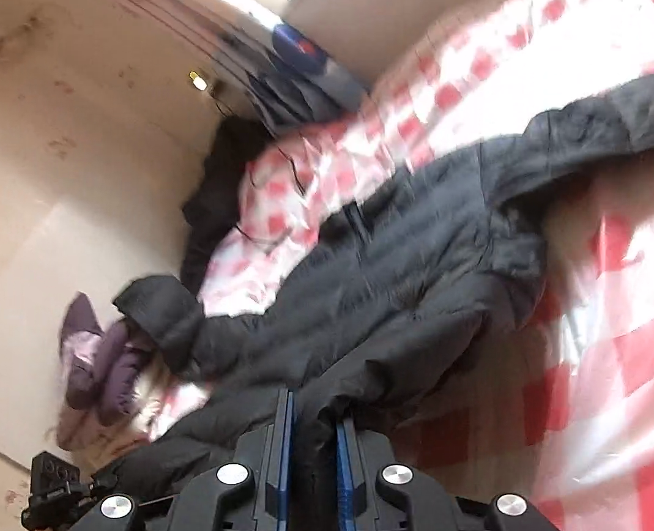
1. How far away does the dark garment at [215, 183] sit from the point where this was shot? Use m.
1.179 m
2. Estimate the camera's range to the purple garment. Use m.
0.646 m
